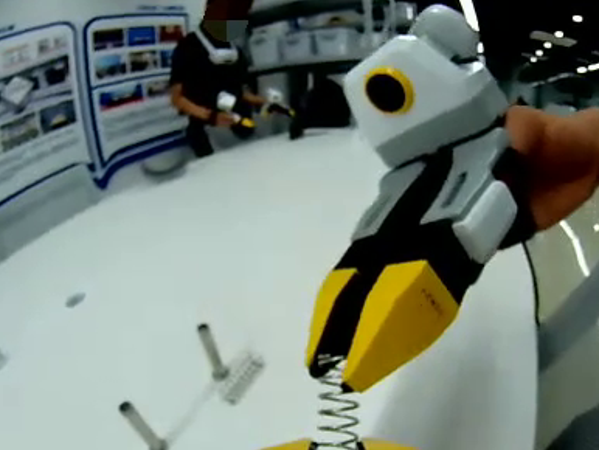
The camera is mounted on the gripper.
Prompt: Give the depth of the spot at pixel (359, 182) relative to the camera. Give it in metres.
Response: 0.768 metres

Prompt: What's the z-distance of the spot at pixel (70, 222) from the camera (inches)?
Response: 33.4 inches

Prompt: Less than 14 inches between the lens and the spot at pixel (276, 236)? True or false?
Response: false

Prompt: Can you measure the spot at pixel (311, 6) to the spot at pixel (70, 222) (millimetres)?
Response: 2405 millimetres

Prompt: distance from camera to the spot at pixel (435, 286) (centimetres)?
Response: 10.3 centimetres

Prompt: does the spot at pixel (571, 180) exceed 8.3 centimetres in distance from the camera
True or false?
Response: true

